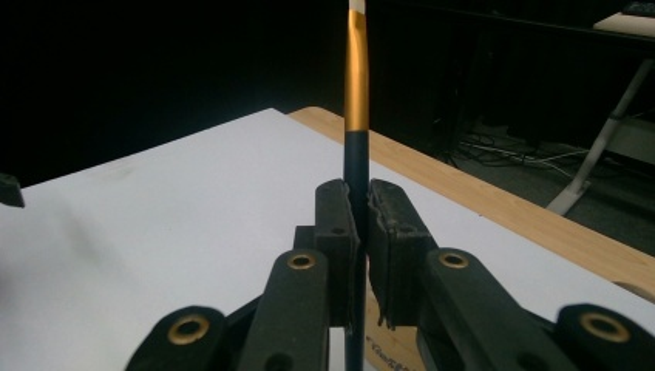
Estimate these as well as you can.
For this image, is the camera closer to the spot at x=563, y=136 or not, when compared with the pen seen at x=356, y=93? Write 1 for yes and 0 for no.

0

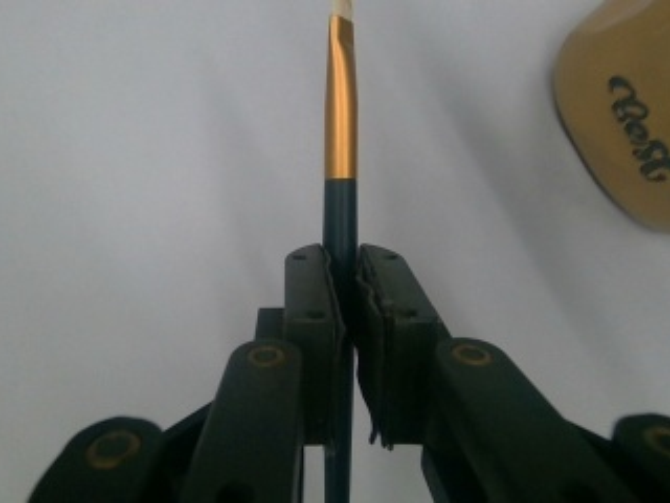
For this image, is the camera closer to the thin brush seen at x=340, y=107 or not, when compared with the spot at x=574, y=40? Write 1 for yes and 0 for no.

1

